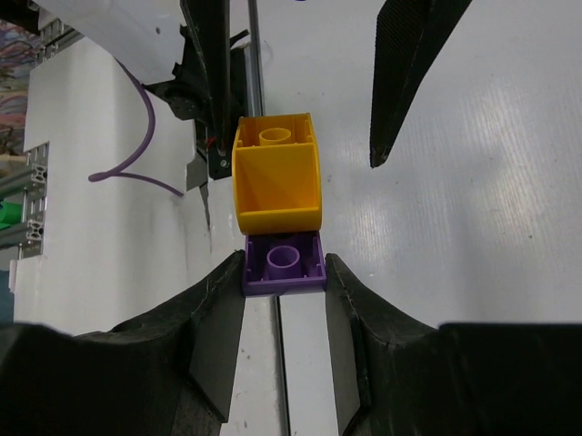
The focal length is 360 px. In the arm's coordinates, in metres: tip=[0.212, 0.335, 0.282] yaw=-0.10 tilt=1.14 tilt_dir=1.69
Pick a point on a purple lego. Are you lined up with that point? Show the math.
Purple lego: at (284, 263)
Where the gripper would land, going straight down: (285, 260)
Error right in the image ≈ 0.002 m
Error up in the image ≈ -0.002 m
Image right, in the arm's axes = (cos(yaw), sin(yaw)) = (cos(-0.10), sin(-0.10)) = (0.995, -0.100)
Image up, in the arm's axes = (-sin(yaw), cos(yaw)) = (0.100, 0.995)
Move = error right * image right + error up * image up = 0.002 * (0.995, -0.100) + (-0.002) * (0.100, 0.995) = (0.002, -0.002) m
Target = tip + move = (0.212, 0.335) + (0.002, -0.002) = (0.214, 0.333) m
Distance to move = sqrt(0.002^2 + (-0.002)^2) = 0.003 m
Lined up (within 0.02 m)? 0.003 < 0.02, so yes
